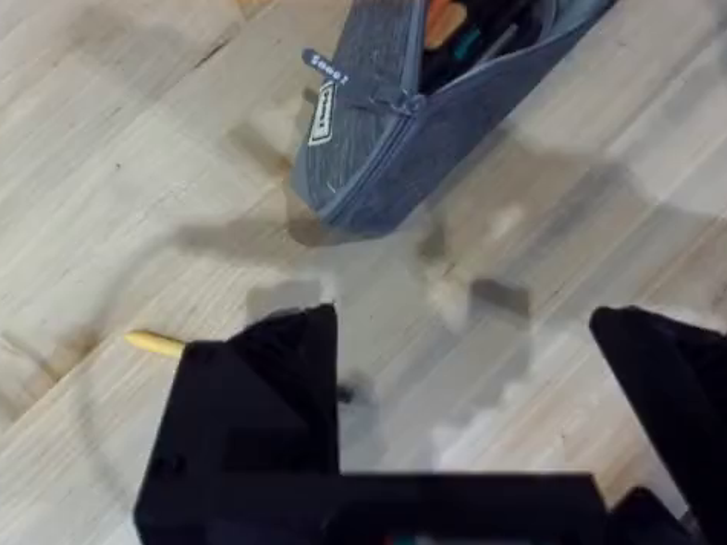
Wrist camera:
1. Can you estimate how far the surface at 600,438 is from the surface at 611,121? I need it in centimetres. No need to be exact. Format: JSON
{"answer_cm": 22}
2. how far away is the surface at 449,302 from the camera in this shot
I need it in centimetres. No need to be exact. Format: JSON
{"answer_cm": 38}
3. Check which of the surface at 34,251 and the surface at 611,121 is farther from the camera. Format: JSON
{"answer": "surface at 611,121"}
4. What's the range from the camera to the surface at 476,348? I need it in centimetres. No need to be exact. Format: JSON
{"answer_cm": 38}
5. How far does the camera sit from the surface at 458,251? I need it in centimetres. No need to be exact. Format: JSON
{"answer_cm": 38}
6. Tell me how far into the scene the surface at 600,438 sits, measured from the camera. I need it in centimetres. No need to be exact. Format: JSON
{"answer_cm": 39}
7. What is the direct line distance between the surface at 449,302 and the surface at 175,80? I need it in centimetres. No need to be exact. Format: JSON
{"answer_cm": 23}
